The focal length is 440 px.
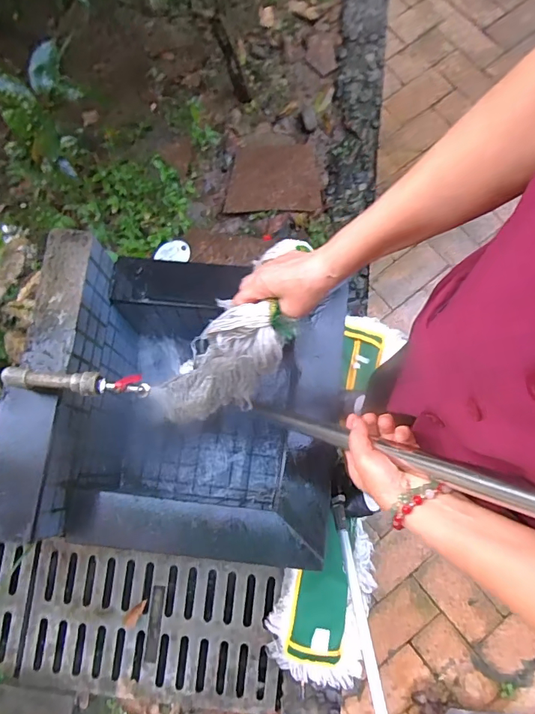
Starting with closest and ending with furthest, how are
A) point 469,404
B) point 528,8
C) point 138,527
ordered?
point 469,404
point 138,527
point 528,8

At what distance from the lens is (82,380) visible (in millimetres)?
735

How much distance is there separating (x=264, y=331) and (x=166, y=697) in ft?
3.66

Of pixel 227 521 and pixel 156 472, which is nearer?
pixel 227 521

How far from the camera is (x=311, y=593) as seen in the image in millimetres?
1082

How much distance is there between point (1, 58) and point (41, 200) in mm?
565

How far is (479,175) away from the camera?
13.95 inches

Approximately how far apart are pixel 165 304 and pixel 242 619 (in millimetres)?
836

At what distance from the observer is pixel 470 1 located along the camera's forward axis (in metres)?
1.64

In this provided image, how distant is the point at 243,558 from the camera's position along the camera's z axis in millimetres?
852

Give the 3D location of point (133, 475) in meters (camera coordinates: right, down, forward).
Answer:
(-0.375, 0.335, 1.208)

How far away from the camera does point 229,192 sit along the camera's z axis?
1451 millimetres

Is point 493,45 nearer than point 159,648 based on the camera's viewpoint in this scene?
No

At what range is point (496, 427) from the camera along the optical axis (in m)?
0.28

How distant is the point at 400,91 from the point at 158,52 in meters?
0.82

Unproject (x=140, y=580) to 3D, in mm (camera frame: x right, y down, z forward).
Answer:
(-344, 607, 1148)

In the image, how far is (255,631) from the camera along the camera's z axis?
1115 mm

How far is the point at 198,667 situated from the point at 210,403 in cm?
89.7

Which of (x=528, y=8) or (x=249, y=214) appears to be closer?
(x=249, y=214)

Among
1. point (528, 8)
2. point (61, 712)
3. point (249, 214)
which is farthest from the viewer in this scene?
point (528, 8)

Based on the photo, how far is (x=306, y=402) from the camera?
4.066 feet

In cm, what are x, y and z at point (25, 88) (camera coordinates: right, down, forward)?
(-51.3, -56.4, 96.7)

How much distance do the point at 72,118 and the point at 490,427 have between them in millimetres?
1639
